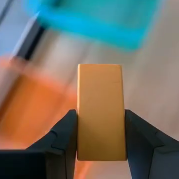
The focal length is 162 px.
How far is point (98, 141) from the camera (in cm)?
8.7
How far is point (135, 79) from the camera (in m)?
0.23
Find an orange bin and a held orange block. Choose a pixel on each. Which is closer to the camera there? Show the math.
Orange bin: pixel (20, 106), depth ≈ 27.7 cm
Held orange block: pixel (100, 111), depth ≈ 9.2 cm
Compare the depths: 9.2 < 27.7
Closer: held orange block
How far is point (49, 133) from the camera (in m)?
0.07
